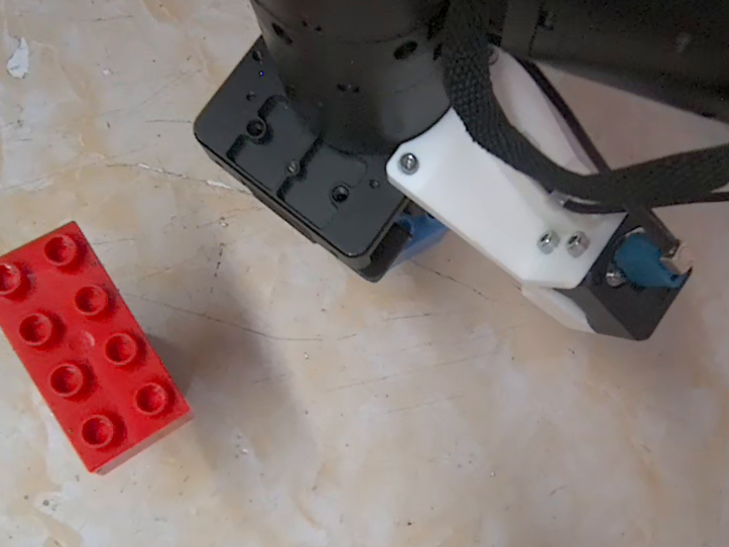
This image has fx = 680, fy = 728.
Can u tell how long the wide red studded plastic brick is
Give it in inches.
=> 2.6 inches
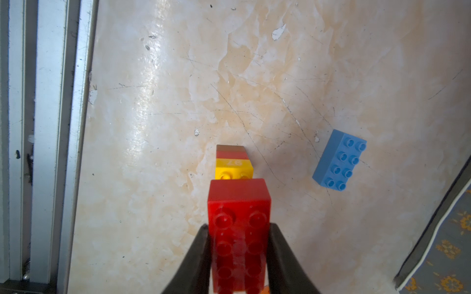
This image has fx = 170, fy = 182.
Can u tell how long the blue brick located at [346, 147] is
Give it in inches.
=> 2.5 inches
